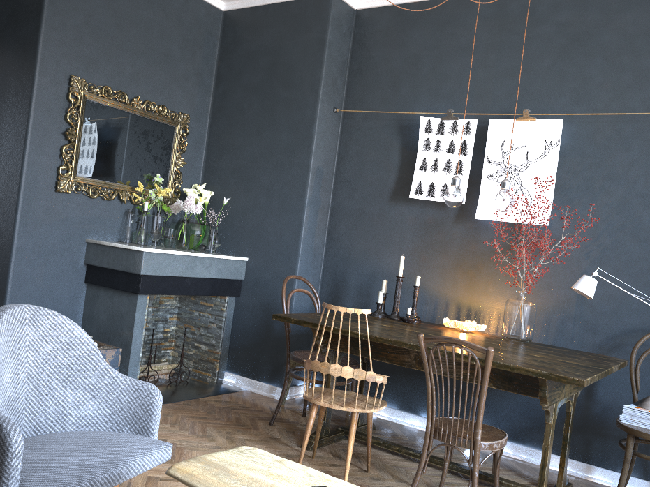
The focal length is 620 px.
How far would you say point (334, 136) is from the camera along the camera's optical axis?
4664 millimetres

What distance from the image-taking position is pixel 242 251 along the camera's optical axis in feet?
15.6

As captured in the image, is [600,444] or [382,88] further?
[382,88]

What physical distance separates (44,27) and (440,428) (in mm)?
3338

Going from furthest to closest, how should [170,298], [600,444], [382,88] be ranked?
[170,298]
[382,88]
[600,444]

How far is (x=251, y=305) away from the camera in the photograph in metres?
4.67

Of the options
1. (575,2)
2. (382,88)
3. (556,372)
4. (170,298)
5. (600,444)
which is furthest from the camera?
(170,298)

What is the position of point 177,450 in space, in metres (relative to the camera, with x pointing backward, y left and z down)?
(-3.12, 0.75, 1.05)

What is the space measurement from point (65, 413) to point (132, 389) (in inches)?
8.6

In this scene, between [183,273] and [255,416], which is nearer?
[255,416]

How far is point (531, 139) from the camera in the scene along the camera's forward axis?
380 centimetres

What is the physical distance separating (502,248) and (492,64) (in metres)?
1.32

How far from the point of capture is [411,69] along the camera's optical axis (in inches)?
174

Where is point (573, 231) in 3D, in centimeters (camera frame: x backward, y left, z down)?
(-371, -148, -7)

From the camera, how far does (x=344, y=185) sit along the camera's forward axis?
4653mm

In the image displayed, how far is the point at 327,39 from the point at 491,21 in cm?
114

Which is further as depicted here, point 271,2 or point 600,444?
point 271,2

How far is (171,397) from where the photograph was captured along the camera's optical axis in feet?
13.4

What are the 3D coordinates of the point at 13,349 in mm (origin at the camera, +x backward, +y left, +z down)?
(-1843, 932, 319)

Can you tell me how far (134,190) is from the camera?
451 centimetres

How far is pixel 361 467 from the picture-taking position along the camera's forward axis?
10.6 feet

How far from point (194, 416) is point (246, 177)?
190cm

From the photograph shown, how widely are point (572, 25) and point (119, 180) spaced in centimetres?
317
